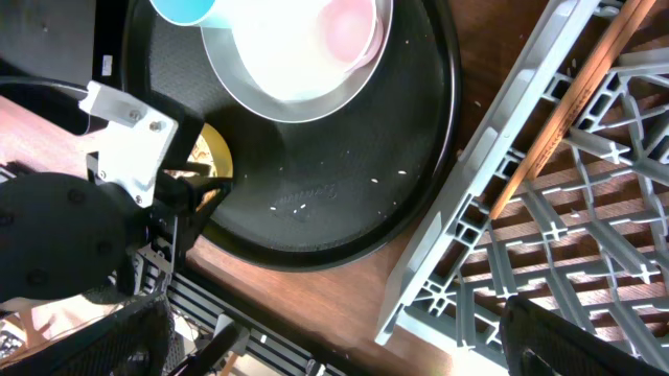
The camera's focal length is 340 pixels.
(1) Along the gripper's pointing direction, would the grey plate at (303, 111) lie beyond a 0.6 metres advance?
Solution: no
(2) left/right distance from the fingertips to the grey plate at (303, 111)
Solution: 0.029 metres to the left
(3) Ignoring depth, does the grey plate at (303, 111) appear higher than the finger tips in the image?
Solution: yes
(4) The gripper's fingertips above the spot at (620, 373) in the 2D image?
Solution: yes
